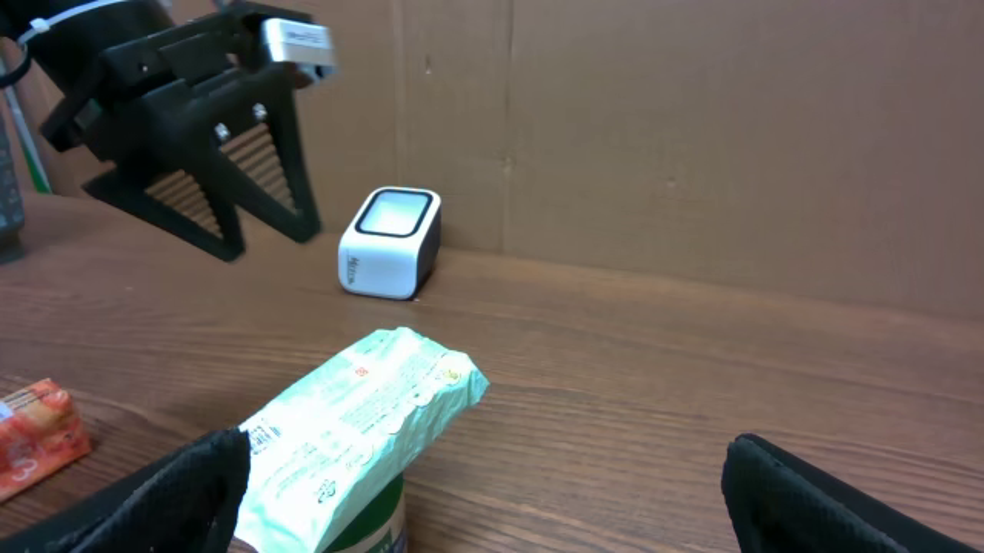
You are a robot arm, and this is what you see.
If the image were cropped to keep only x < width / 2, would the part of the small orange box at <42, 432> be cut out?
no
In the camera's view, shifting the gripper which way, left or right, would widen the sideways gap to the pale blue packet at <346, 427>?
right
